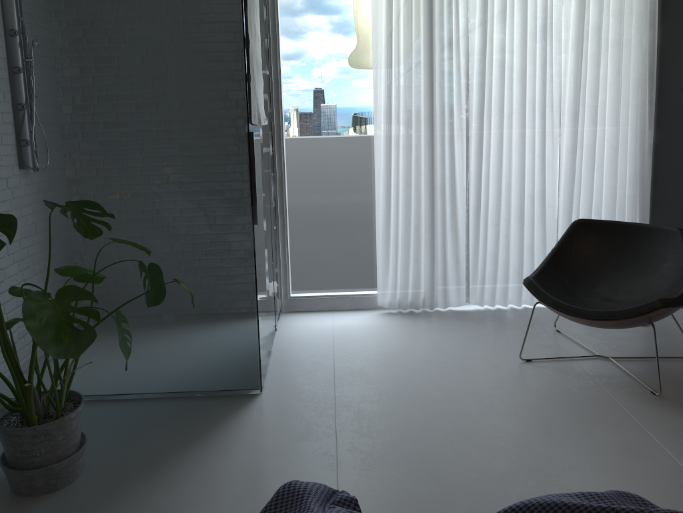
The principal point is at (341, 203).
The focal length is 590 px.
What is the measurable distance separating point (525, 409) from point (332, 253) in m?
1.78

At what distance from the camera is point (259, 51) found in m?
3.21

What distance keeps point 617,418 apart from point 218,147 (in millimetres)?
2131

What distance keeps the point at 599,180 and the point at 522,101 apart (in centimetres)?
75

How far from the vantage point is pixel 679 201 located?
11.9 feet

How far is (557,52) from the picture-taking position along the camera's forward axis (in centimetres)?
379

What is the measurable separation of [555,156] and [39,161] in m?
3.04

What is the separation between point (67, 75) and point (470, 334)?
2.60 meters

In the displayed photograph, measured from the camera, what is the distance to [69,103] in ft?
8.74

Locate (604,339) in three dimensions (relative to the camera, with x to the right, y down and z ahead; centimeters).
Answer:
(153, 79, 343)

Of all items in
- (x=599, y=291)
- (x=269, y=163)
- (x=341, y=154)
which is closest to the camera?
(x=599, y=291)

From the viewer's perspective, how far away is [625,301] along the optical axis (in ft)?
10.3

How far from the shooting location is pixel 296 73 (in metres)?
3.89

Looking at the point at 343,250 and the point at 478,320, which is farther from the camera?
the point at 343,250

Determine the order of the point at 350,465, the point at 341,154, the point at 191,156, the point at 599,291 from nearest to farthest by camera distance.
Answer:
the point at 350,465
the point at 191,156
the point at 599,291
the point at 341,154

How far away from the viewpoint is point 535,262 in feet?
13.2

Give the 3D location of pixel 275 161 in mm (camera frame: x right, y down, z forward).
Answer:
(-439, -277, 3898)

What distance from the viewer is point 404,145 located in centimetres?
387

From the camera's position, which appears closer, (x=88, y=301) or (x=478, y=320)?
(x=88, y=301)

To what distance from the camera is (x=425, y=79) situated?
150 inches

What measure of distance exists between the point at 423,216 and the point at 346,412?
1.64 m

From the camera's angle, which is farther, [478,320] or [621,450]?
[478,320]

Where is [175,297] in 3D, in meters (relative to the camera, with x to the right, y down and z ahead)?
(-0.79, 0.45, 2.81)
